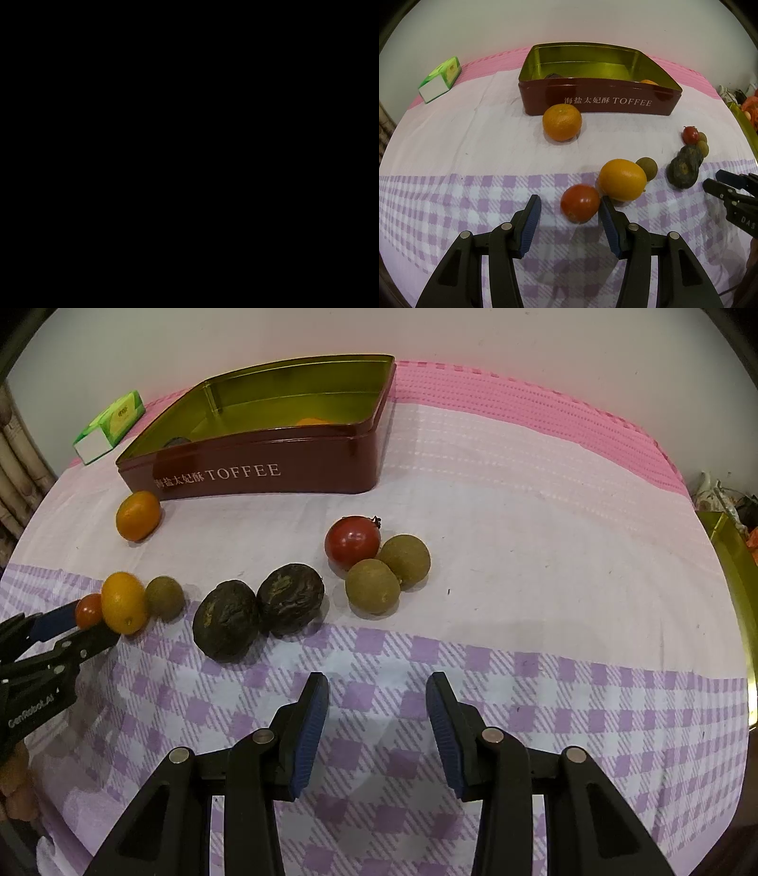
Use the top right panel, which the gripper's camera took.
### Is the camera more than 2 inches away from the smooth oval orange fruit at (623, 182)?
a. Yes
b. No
a.

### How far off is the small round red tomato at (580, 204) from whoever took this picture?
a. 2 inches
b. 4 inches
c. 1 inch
b.

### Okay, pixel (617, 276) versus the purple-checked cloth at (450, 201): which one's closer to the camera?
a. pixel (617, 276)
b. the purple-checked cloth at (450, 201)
a.

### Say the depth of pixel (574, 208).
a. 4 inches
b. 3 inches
a.

